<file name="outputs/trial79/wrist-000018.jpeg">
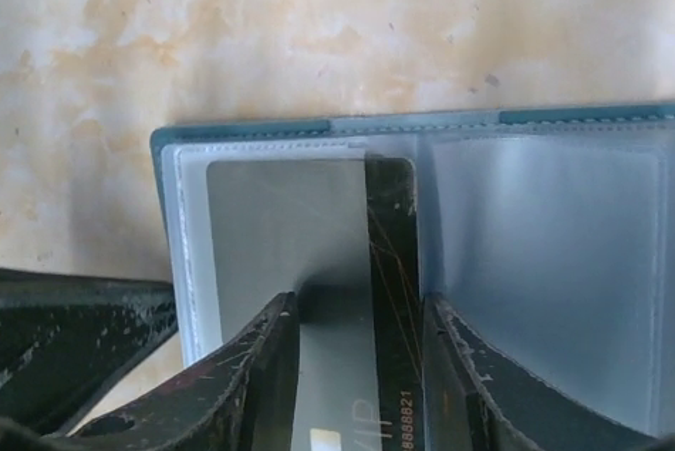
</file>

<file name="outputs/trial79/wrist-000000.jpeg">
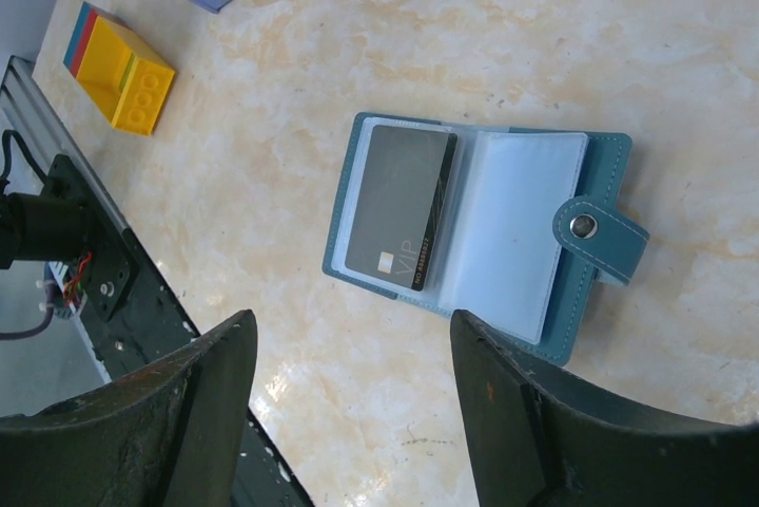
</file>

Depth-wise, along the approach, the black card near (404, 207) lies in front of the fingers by 103 millimetres.
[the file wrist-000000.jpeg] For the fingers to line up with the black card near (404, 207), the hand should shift 25 millimetres to the right.
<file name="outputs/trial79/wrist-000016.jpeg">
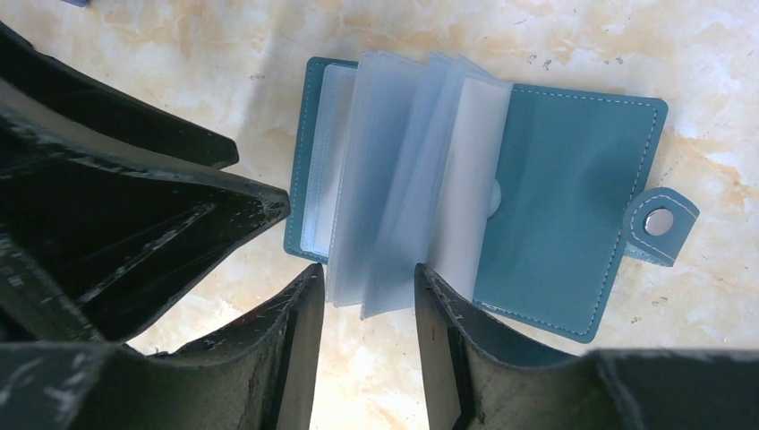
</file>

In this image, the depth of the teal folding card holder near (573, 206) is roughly 157 millimetres.
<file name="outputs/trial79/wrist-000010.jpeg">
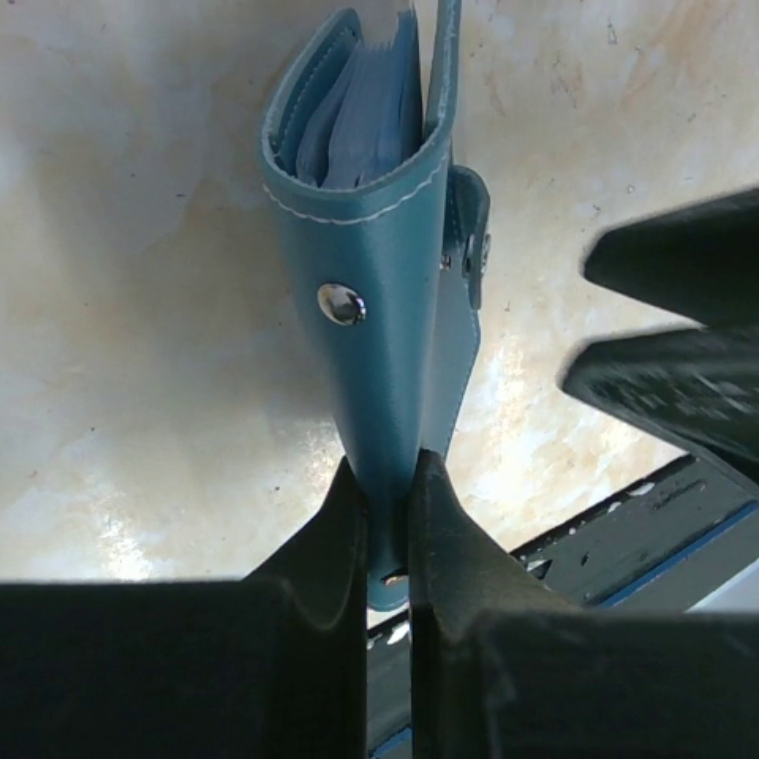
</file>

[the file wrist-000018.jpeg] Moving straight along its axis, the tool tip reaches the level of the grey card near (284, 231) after 18 millimetres.
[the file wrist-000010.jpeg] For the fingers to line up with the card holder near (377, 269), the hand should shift 2 millimetres to the left.
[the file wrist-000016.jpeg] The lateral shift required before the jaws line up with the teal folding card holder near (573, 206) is 83 millimetres to the right.
